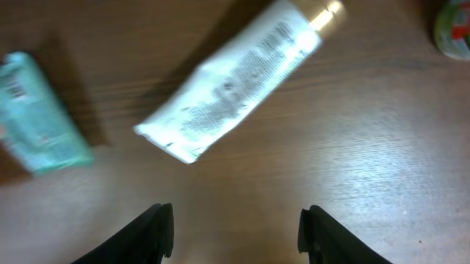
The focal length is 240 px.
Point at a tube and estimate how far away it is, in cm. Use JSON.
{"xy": [232, 81], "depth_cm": 21.5}
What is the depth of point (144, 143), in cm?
28.2
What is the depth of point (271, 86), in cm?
22.1
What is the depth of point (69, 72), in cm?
25.6
